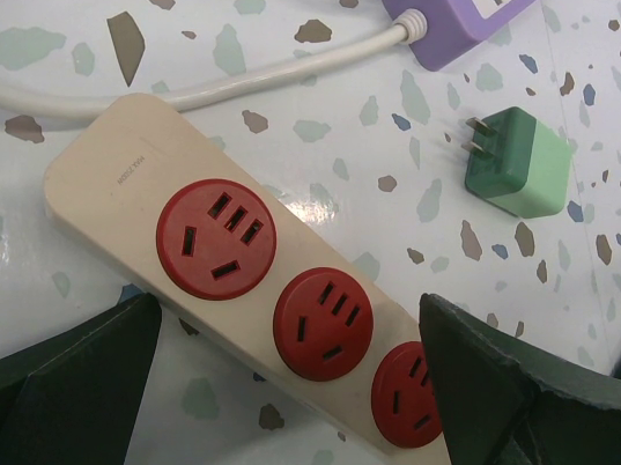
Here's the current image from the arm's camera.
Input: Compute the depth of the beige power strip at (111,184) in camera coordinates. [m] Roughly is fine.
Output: Maybe 0.12 meters.
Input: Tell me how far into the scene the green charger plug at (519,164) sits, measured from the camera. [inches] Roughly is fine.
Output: Approximately 8 inches.
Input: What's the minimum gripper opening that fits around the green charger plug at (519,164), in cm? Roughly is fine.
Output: I'd put it at 5 centimeters.
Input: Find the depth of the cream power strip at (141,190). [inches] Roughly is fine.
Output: I'd say 5 inches.
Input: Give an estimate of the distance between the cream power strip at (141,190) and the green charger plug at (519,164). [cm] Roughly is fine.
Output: About 16 centimeters.
